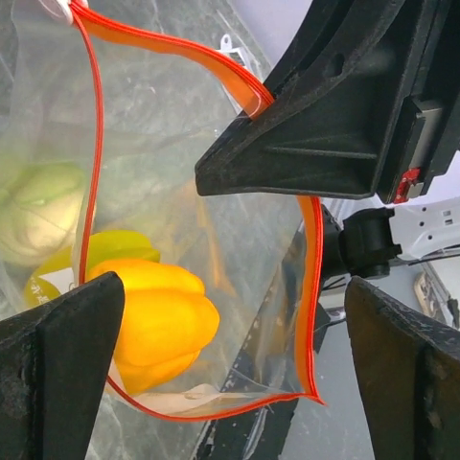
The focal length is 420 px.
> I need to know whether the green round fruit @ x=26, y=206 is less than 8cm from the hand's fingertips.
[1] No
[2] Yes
1
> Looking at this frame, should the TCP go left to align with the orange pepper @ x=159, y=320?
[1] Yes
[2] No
1
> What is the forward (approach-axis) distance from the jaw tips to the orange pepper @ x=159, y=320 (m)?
0.024m
